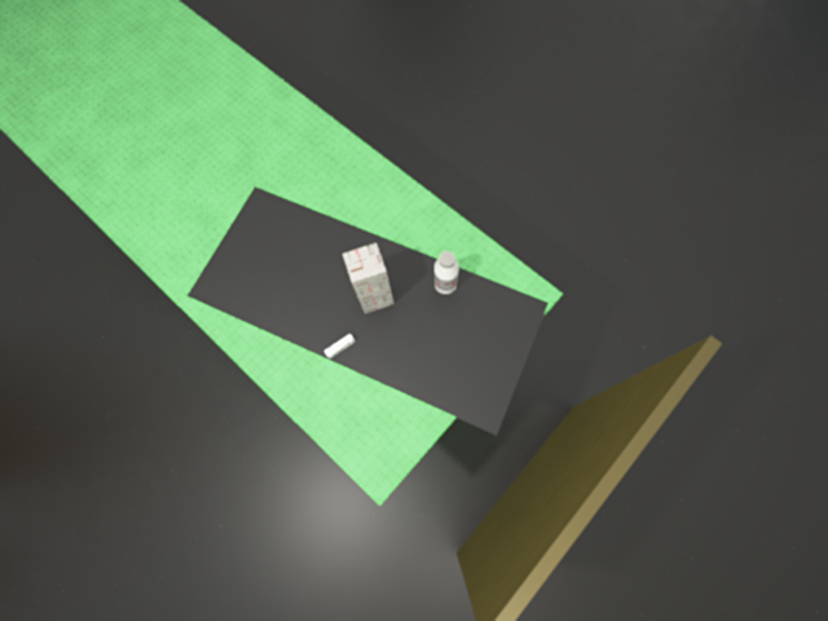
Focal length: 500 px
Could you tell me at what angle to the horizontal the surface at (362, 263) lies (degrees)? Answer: approximately 0 deg
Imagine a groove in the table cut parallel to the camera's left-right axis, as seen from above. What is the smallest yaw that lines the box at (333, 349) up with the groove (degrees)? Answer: approximately 35 deg
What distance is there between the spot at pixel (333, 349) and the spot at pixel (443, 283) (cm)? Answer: approximately 25.2 centimeters
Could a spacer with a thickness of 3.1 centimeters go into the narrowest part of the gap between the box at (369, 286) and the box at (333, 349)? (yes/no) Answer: yes
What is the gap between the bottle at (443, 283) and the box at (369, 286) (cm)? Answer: approximately 9.3 centimeters
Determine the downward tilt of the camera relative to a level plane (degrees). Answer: approximately 71 deg
